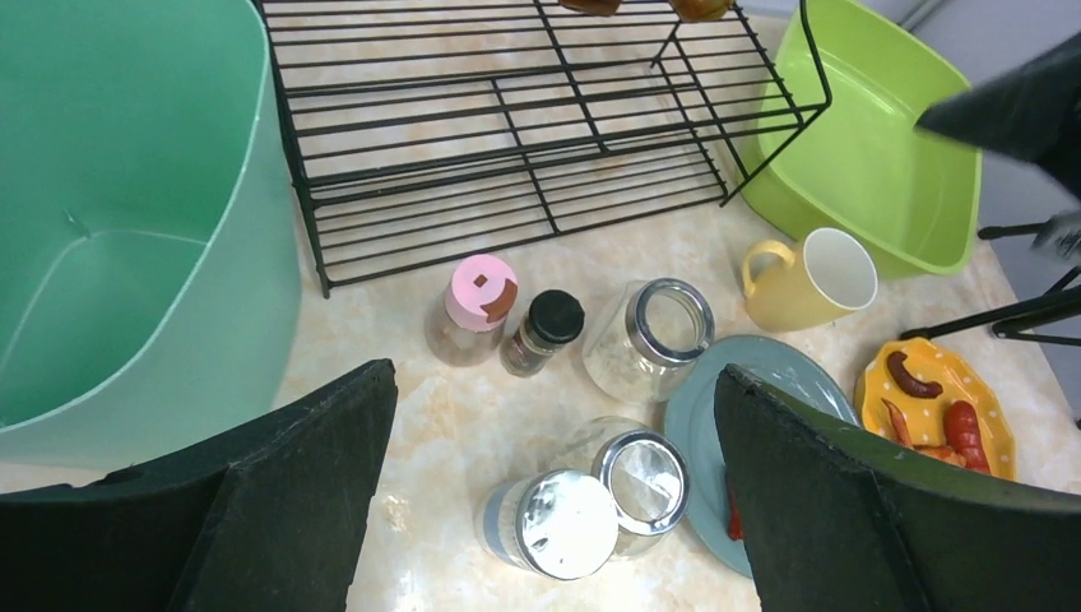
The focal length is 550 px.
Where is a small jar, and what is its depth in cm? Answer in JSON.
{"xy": [553, 321], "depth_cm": 38.9}
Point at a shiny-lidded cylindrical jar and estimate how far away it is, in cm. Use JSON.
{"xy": [650, 330], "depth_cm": 41.1}
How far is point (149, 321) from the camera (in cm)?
40.9
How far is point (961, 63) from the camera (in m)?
0.813
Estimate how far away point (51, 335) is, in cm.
38.7
